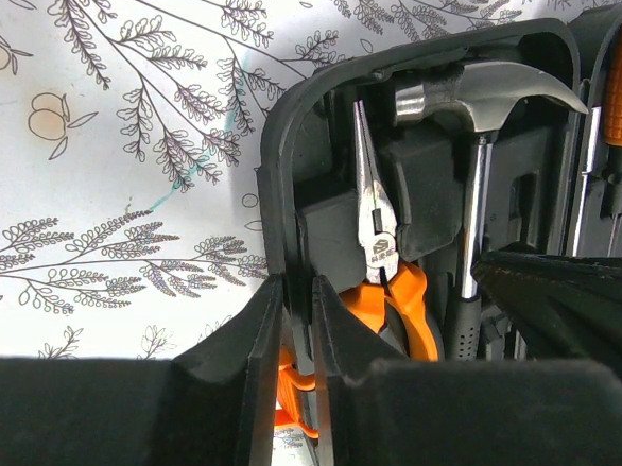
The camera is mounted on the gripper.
### Mirror this picture across its vertical midline: is the hammer at (484, 83) now left or right of centre?
Left.

### Sweeping a vertical line from the image's left edge toward its right, would it reach the pliers at (376, 226) before the hammer at (484, 83)?
Yes.

